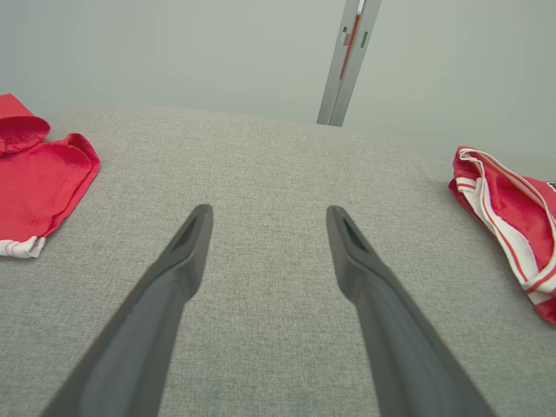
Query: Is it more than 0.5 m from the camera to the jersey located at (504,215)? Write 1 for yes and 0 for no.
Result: 0
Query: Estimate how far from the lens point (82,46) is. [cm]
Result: 64.9
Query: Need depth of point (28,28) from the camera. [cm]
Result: 61.4
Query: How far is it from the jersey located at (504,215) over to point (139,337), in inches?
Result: 13.8
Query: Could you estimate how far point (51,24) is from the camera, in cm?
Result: 61.5
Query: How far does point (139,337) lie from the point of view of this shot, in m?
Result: 0.061
